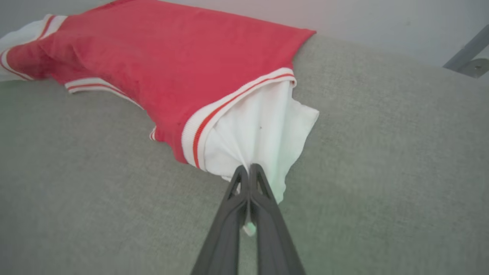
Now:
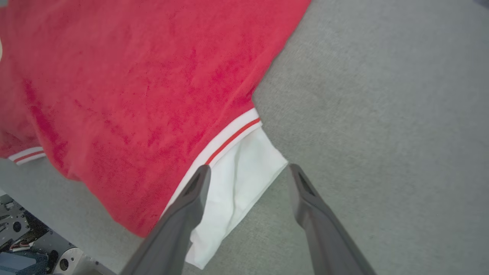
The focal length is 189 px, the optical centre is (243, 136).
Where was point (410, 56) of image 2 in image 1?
[352, 184]
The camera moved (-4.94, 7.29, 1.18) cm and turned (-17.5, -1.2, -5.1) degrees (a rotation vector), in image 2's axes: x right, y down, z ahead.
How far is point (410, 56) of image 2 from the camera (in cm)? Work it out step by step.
Match in image 1: (352, 184)
Lens distortion: too large to triangulate
Depth by eye: about 16.5 cm
